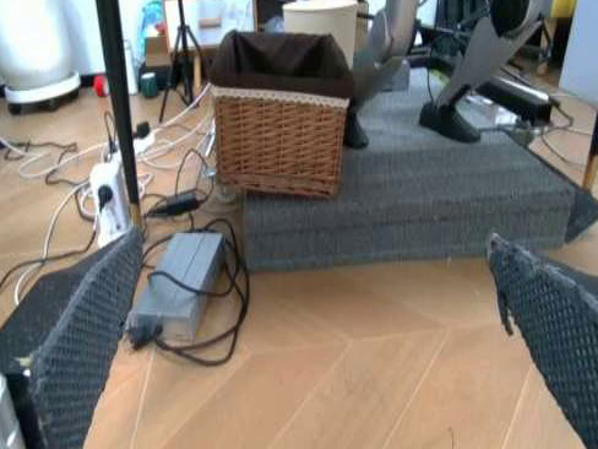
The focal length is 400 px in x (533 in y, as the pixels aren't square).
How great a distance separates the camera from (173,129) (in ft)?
5.60

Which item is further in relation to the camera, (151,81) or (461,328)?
(151,81)

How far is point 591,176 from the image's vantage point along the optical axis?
3.473 ft

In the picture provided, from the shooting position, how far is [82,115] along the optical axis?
1.96 meters

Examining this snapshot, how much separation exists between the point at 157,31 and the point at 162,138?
0.76m

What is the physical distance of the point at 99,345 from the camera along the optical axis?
8.7cm

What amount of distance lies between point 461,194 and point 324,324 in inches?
15.81

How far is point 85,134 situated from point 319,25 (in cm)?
117.6

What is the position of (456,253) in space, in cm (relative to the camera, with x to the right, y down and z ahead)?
(36.9, 5.0, 95.3)

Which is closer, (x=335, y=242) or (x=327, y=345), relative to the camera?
(x=327, y=345)

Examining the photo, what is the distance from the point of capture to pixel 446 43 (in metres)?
1.89

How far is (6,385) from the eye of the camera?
59mm

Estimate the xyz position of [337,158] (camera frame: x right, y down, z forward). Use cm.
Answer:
(8.7, -11.3, 91.2)

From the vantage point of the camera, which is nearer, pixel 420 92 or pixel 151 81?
pixel 420 92

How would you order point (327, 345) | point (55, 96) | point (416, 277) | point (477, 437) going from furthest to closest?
point (55, 96) → point (416, 277) → point (327, 345) → point (477, 437)

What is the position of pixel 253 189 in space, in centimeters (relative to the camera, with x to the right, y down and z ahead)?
(-11.2, -6.5, 95.0)

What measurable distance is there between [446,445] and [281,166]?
1.755ft

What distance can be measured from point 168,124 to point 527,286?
1792 mm

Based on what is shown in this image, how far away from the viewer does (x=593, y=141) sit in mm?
1022

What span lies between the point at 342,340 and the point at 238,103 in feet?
1.41

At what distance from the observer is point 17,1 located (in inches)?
71.54

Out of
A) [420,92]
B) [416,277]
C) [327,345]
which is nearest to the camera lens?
[327,345]

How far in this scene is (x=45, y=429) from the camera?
0.07m
